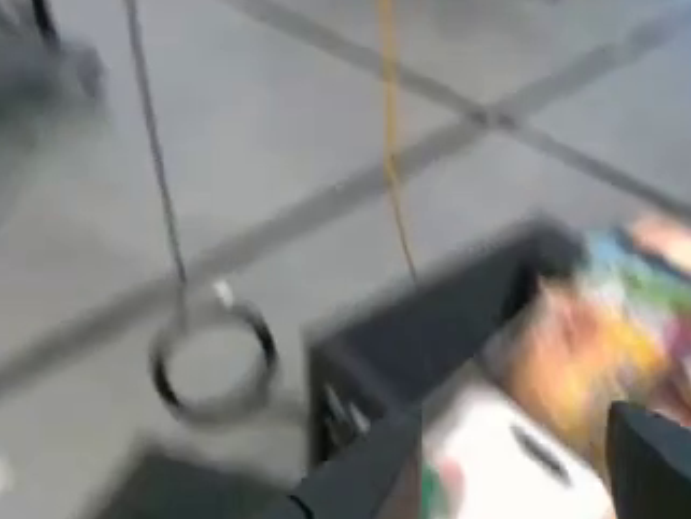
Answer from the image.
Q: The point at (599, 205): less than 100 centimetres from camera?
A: No
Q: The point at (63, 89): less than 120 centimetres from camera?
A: No
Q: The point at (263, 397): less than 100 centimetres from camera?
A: No
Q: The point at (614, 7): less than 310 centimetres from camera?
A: No
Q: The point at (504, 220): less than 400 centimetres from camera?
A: Yes
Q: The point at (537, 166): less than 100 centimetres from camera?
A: No
